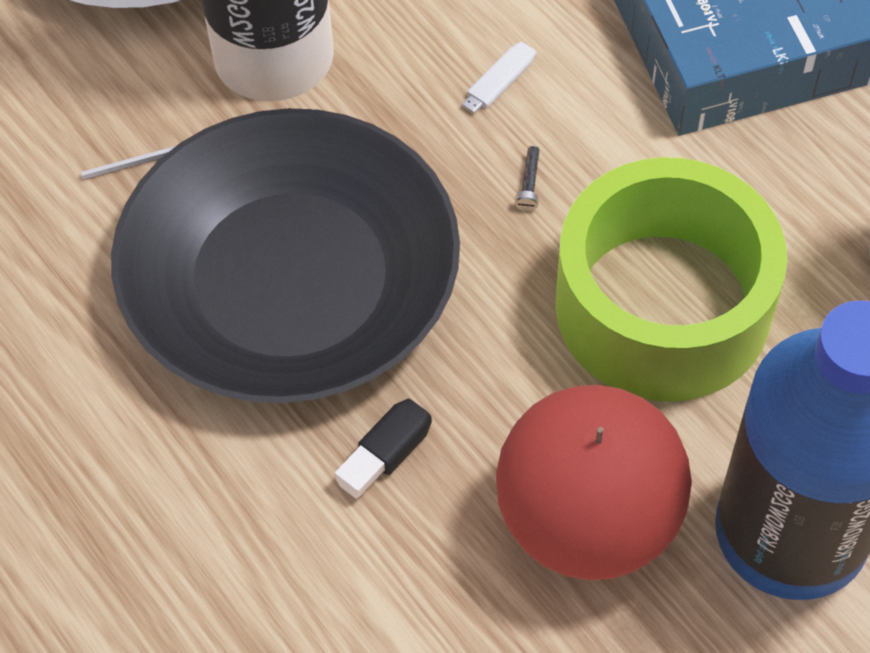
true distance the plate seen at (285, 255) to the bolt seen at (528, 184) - 12 cm
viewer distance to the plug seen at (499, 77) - 88 cm
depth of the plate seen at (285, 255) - 83 cm
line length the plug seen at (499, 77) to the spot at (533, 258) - 10 cm
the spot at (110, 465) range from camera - 78 cm
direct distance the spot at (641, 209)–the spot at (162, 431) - 24 cm
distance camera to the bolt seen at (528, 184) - 84 cm
